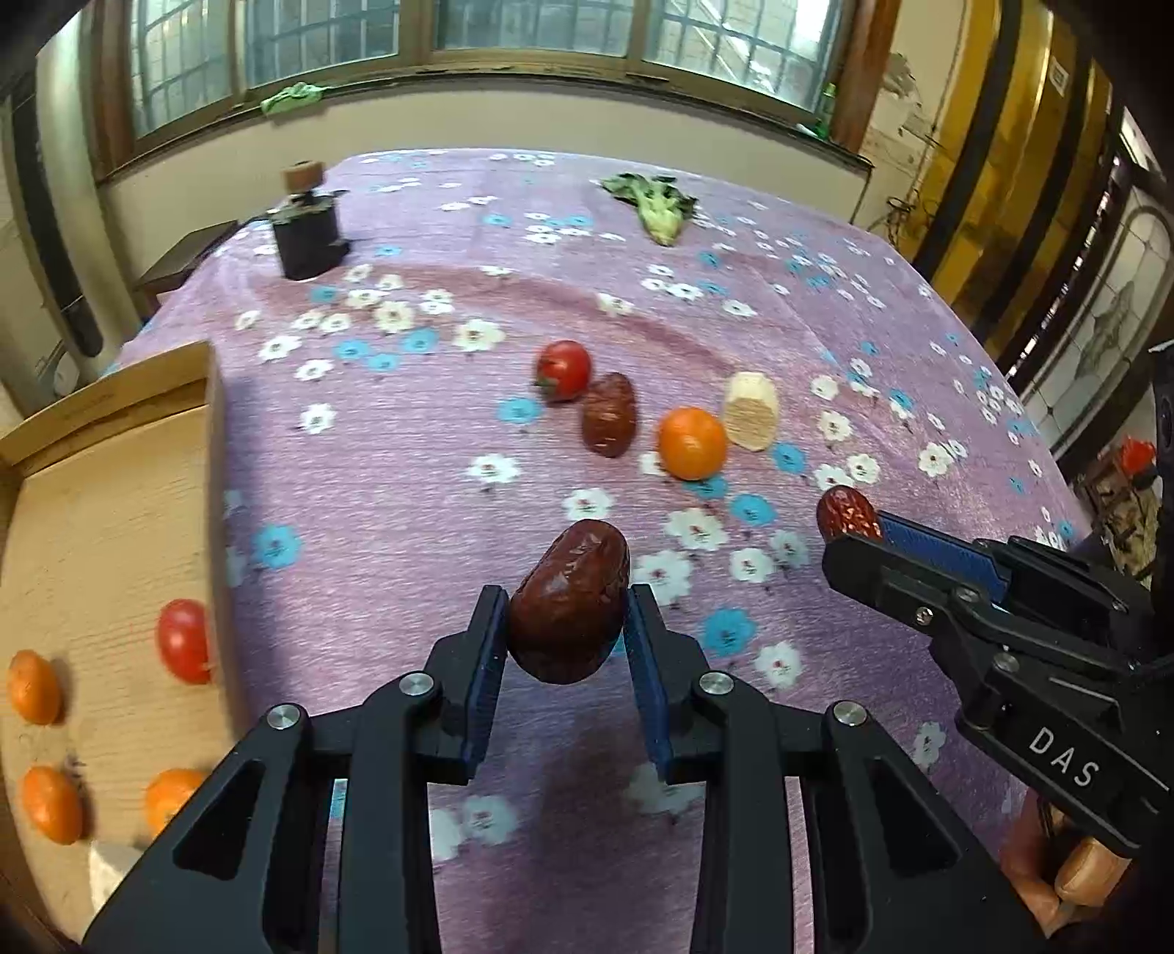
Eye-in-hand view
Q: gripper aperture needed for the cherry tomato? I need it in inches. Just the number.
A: 1.1
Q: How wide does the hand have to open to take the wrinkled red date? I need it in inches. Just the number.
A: 1.1
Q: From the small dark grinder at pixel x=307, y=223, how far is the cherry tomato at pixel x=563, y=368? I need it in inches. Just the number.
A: 9.5
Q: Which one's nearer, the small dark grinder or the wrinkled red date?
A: wrinkled red date
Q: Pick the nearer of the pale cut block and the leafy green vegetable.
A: pale cut block
